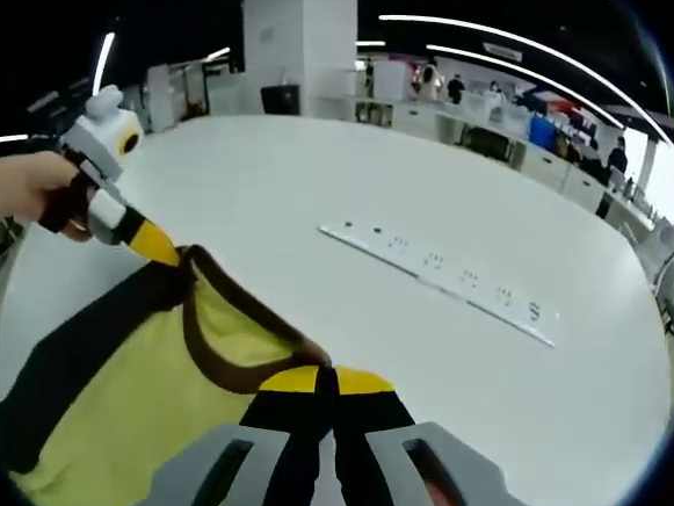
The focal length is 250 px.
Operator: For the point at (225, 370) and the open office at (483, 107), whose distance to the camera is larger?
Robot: the open office at (483, 107)
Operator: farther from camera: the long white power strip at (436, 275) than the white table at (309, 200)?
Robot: no
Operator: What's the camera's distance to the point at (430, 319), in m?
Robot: roughly 0.188 m
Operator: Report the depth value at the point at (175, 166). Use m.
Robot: roughly 0.508 m
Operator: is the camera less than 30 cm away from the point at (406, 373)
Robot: yes
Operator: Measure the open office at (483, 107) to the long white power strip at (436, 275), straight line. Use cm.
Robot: roughly 200.5 cm
